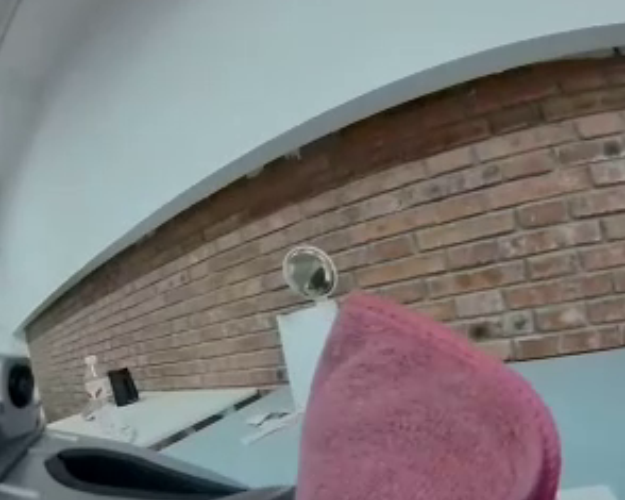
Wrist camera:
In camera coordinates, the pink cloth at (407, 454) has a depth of 7.0 cm.
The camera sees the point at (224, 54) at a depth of 96.3 cm.
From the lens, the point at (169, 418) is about 82.3 cm away.
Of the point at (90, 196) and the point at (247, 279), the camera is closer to the point at (247, 279).
